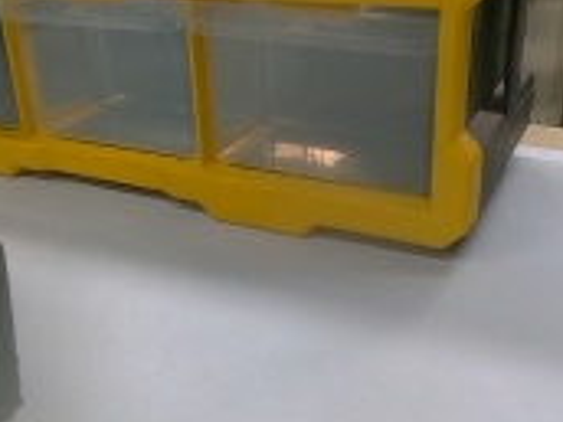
The surface at (364, 341): more than 10 cm from the lens or not? Answer yes or no. yes
How long would a straight line from the surface at (472, 158) to the surface at (433, 158) be? Use cm. 1.6
Need depth of the surface at (472, 158) from the camera. Use cm. 28.6
Of the surface at (433, 158) and the surface at (558, 204), which one is farther from the camera? surface at (558, 204)
Let me know the depth of the surface at (374, 47). Use cm. 28.3
How far do you reckon the surface at (374, 47) is from the surface at (364, 341)? Use cm. 11.6
How far away from the viewer does the surface at (338, 53) sit? Use cm. 30.5
Along the viewing direction, how far away is the surface at (505, 211)? Use cm. 34.8
